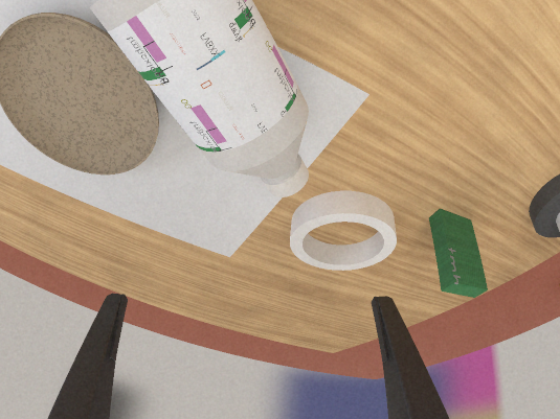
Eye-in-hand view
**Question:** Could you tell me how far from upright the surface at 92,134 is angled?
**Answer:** 90 deg.

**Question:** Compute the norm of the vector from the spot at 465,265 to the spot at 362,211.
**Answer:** 10 cm.

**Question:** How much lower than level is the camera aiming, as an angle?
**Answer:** 37 deg.

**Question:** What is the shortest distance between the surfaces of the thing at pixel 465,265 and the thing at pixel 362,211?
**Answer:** 3 cm.

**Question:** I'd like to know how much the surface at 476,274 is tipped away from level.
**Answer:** 90 deg.

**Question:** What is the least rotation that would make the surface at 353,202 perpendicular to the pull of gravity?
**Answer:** 90 deg.

